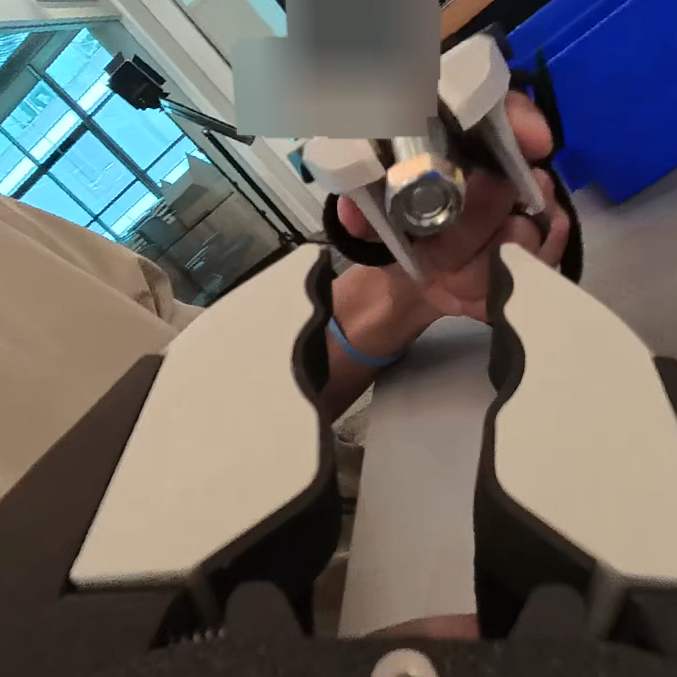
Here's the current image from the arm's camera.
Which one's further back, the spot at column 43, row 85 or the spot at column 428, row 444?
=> spot at column 43, row 85
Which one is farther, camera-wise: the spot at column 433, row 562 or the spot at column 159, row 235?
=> spot at column 159, row 235
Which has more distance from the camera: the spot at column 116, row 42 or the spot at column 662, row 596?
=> spot at column 116, row 42
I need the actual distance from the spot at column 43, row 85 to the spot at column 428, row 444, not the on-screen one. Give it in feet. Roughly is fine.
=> 17
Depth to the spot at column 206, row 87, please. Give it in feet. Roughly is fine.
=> 16
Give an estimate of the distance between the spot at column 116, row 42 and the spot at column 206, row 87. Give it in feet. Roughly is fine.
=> 2
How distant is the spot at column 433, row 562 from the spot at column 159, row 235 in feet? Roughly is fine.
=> 17
